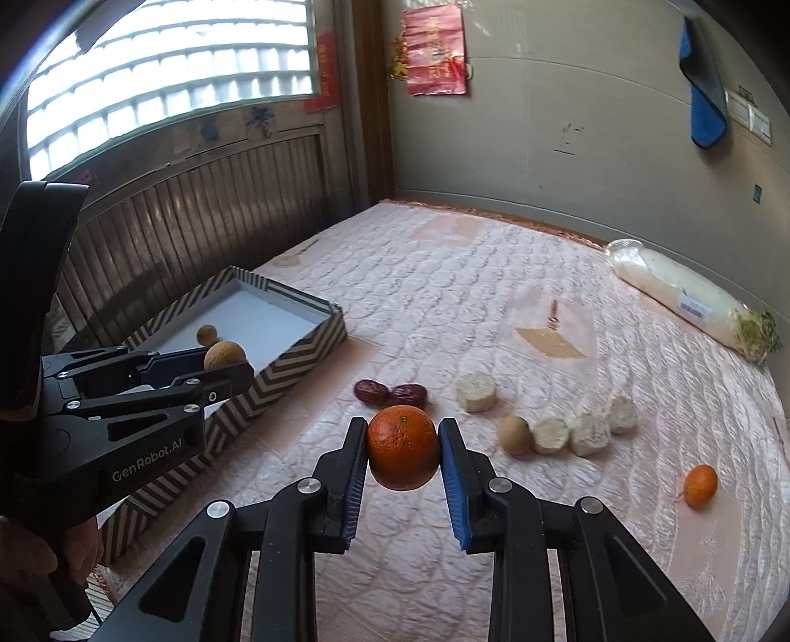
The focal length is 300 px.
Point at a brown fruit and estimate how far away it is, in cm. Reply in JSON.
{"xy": [369, 391], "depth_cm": 22.7}
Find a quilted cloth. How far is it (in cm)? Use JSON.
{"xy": [440, 295], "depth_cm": 34.2}
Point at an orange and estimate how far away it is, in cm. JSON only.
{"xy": [404, 451], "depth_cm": 10.2}
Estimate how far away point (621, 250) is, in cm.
33.6
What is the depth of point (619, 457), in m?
0.176
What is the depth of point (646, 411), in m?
0.201
